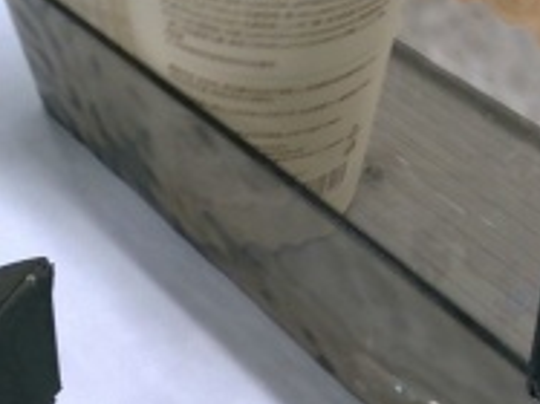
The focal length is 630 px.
**Question:** Tell me the depth offset from the point at (44,350) to the point at (105,189). Use centimetres.
**Answer:** 16.0 cm

**Question:** Tell me if the point at (261,307) is nearer to the camera than 40 cm.
**Answer:** yep

**Question:** How far away does the point at (96,223) sit from the point where this was shot, in centimetres?
**Answer:** 23.8 cm

**Question:** Is the point at (53,36) in excess of 38 cm from the lens?
**Answer:** nope

**Question:** How far is the point at (451,15) from me, looking through this camera, in centimetres?
**Answer:** 28.1 cm

**Question:** What is the distance between the camera and the point at (495,165), in centimetres?
**Answer:** 26.3 cm

